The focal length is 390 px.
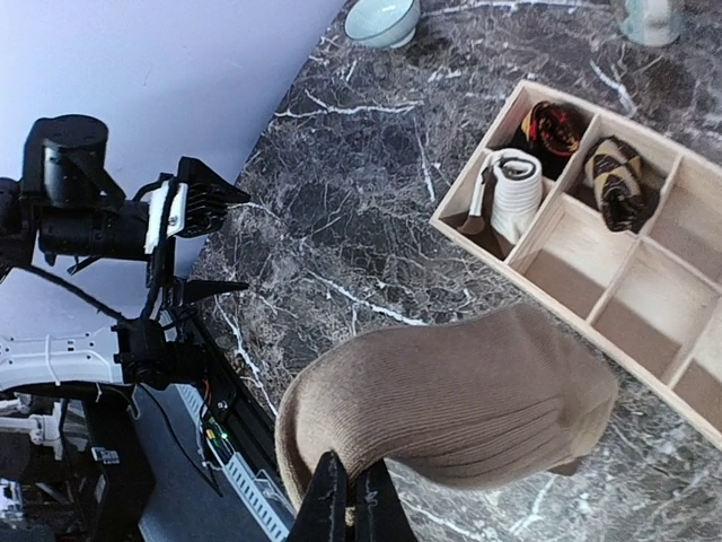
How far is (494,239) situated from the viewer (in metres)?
0.32

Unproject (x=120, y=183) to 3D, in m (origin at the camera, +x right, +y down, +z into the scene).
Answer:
(-0.375, -0.144, 0.543)

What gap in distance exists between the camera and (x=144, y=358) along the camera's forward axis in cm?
43.7

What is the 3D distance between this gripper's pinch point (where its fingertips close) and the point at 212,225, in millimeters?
221

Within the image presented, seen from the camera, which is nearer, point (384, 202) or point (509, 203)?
point (509, 203)

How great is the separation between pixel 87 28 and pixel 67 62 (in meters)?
0.06

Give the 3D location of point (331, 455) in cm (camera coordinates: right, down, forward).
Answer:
(-0.5, 4.5, 8.8)

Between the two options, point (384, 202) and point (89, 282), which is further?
point (89, 282)

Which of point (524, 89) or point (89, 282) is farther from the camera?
point (89, 282)

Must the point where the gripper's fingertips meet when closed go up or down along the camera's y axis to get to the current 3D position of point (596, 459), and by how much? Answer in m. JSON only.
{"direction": "down", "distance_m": 0.094}

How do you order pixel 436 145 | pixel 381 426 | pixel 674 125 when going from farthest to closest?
pixel 436 145
pixel 674 125
pixel 381 426

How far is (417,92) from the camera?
43.2 cm

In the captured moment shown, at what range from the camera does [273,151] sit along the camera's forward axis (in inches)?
22.84

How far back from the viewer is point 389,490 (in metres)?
0.07

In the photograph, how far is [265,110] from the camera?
2.127 ft

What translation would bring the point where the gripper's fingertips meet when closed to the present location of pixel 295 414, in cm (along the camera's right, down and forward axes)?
(-1.6, -1.2, 0.9)

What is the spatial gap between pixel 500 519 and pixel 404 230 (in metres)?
0.29

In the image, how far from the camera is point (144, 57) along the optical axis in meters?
0.47

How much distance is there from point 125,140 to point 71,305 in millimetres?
314

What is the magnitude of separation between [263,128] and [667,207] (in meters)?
0.63

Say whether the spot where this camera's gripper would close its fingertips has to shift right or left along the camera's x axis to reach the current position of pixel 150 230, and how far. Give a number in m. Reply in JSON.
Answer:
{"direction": "left", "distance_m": 0.173}

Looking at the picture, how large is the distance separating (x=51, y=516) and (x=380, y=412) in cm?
372.1

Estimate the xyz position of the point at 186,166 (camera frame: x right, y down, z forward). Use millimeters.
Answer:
(-154, -99, 332)

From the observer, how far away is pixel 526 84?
0.950ft

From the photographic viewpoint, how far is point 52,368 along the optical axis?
14.72 inches

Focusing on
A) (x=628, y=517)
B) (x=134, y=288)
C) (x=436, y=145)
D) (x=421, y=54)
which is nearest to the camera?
(x=628, y=517)

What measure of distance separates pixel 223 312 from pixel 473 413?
510 mm
